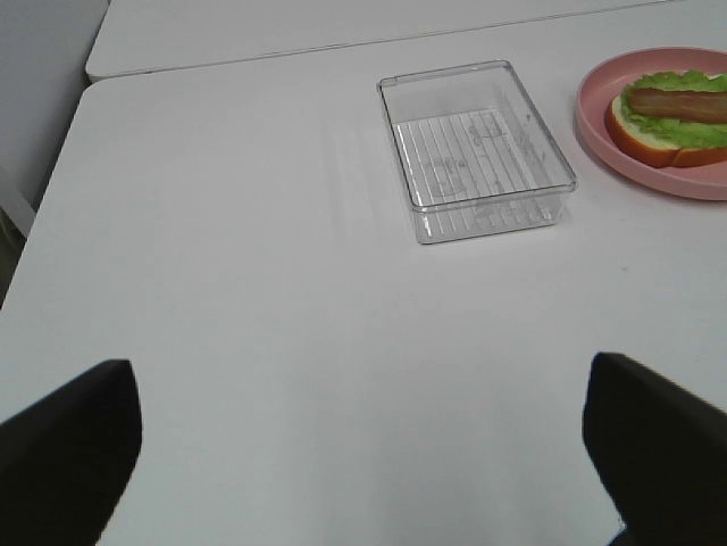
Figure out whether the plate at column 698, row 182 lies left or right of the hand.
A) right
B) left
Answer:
A) right
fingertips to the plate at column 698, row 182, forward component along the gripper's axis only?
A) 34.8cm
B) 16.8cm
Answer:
A) 34.8cm
